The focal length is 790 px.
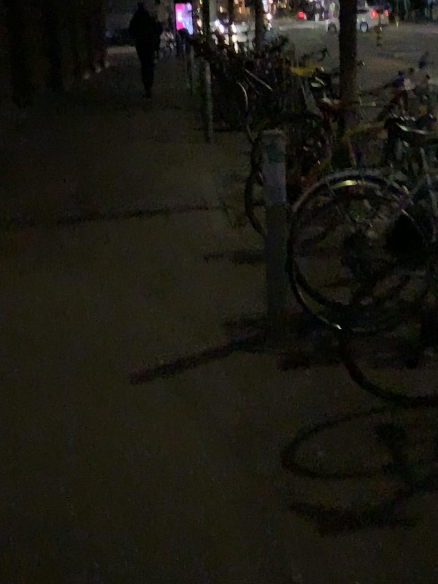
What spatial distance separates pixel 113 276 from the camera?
4564mm

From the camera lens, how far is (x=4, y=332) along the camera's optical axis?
3769mm

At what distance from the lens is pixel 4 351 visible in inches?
140

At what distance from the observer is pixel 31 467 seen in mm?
2651

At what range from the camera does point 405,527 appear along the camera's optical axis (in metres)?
2.31

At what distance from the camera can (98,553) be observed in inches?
87.5

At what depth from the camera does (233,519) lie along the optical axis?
2.36m

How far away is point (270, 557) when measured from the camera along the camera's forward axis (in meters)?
2.19

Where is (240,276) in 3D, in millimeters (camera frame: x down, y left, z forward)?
(-90, -126, 4562)

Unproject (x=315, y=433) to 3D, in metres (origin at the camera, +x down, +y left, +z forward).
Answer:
(0.51, -0.35, 2.85)

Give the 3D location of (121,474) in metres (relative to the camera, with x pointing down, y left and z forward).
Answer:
(0.60, 0.32, 2.60)

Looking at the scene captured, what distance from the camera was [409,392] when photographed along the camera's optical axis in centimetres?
310
